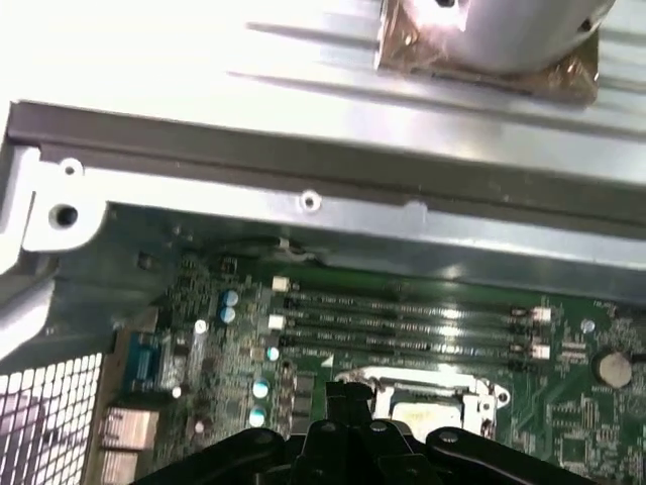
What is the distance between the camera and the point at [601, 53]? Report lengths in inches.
11.7 inches
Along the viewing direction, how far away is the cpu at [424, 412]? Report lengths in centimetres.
21.9 centimetres
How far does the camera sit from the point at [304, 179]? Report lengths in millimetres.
86 millimetres
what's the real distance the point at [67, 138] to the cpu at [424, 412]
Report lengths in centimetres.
20.9 centimetres
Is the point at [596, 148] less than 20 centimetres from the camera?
No
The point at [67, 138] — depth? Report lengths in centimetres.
8.2 centimetres
